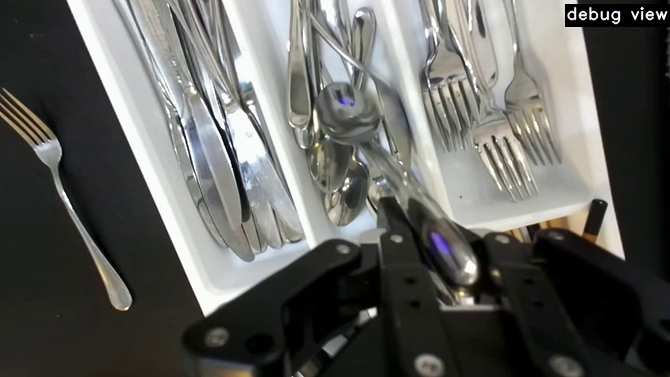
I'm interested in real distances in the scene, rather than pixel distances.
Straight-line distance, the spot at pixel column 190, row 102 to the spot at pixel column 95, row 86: 8.7 centimeters.
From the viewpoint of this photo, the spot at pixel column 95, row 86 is 30.2 centimeters away.
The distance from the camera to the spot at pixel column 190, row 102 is 28.2 centimeters.
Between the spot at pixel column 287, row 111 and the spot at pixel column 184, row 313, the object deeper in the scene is the spot at pixel column 184, row 313.
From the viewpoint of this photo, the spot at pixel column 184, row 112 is 28.5 centimeters away.
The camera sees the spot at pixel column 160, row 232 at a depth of 32.5 centimeters.
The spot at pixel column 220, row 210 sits 30.1 centimeters from the camera.
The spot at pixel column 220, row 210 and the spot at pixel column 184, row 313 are 11.0 centimeters apart.
